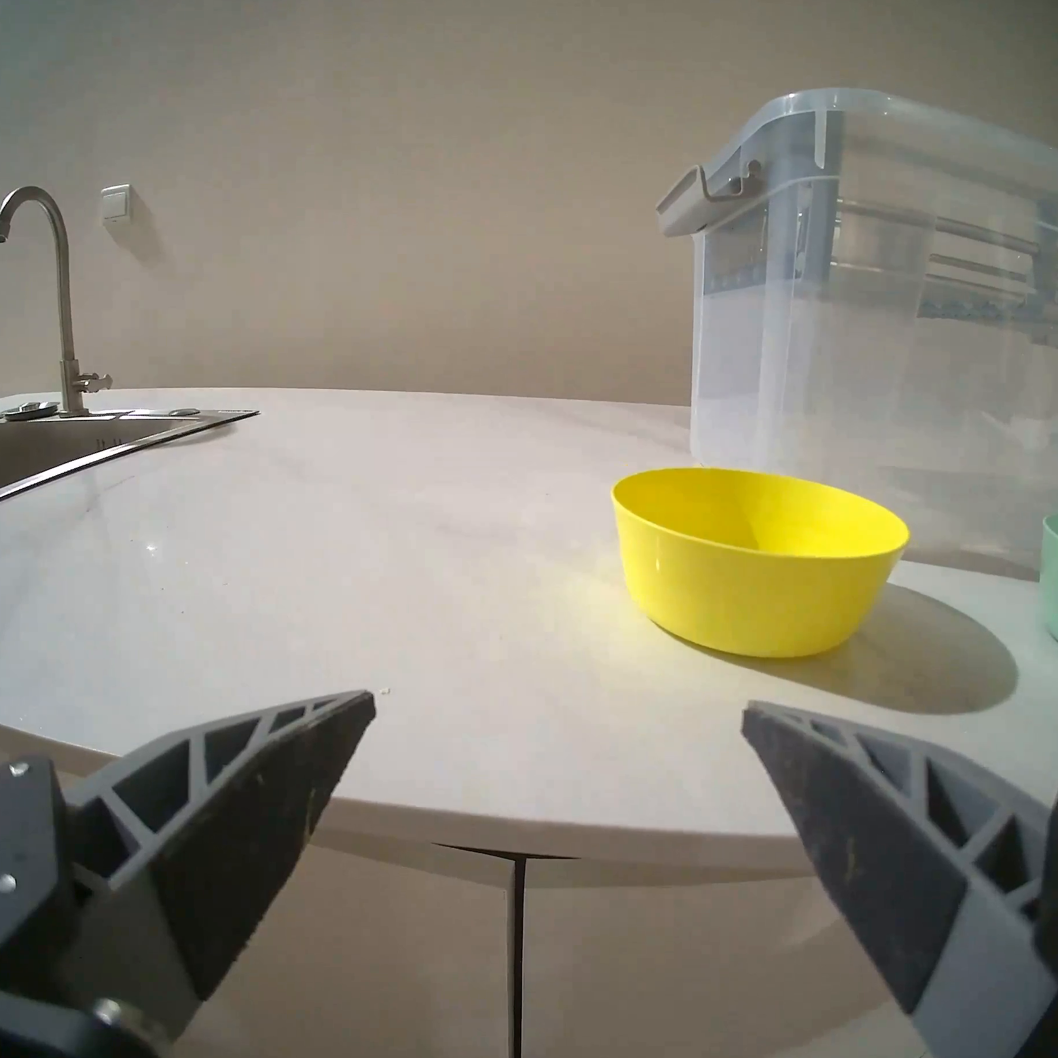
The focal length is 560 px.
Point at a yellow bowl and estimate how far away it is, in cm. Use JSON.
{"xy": [744, 562], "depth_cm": 17.7}
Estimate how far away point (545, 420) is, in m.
0.717
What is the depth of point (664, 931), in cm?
13.1
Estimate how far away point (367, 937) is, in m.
0.137
